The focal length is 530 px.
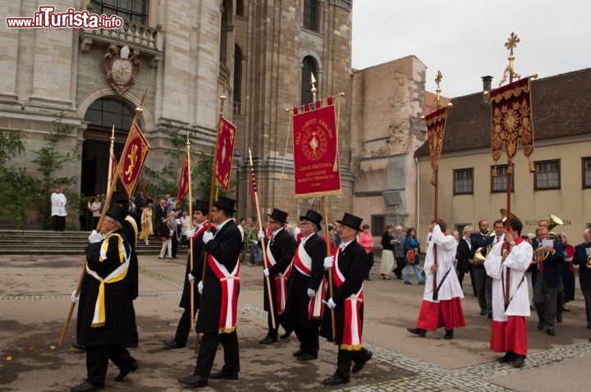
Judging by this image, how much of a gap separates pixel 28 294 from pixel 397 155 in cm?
2589

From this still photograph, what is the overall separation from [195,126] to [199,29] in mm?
4428

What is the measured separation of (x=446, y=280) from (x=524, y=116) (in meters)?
2.73

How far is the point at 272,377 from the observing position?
5824mm

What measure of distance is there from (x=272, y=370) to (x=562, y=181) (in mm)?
21986

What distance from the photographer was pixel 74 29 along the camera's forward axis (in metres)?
20.7

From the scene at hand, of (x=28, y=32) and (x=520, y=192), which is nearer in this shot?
(x=28, y=32)

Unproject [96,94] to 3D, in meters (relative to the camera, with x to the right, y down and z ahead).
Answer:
(-8.02, -4.08, 21.31)

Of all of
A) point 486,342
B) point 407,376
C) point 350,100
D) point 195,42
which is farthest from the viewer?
point 350,100

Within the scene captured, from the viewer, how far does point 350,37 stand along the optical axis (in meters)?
34.6

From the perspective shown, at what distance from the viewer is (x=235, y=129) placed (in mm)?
7500

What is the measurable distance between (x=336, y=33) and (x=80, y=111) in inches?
718

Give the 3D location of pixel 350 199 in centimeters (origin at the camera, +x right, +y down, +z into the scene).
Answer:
(360, 24, 3441)

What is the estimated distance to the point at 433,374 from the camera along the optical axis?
20.1 feet

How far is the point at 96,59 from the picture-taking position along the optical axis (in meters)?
21.4

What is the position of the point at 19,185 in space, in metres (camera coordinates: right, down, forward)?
(-9.92, -0.37, 19.00)

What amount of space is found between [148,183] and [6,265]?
8477mm

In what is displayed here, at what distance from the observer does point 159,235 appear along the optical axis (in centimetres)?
2033

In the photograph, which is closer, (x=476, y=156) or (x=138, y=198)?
(x=138, y=198)

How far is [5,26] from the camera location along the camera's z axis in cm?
1956

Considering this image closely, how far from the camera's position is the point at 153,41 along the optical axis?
2225 cm

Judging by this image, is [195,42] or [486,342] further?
[195,42]

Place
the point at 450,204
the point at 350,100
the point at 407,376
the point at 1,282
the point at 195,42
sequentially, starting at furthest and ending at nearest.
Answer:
1. the point at 350,100
2. the point at 450,204
3. the point at 195,42
4. the point at 1,282
5. the point at 407,376
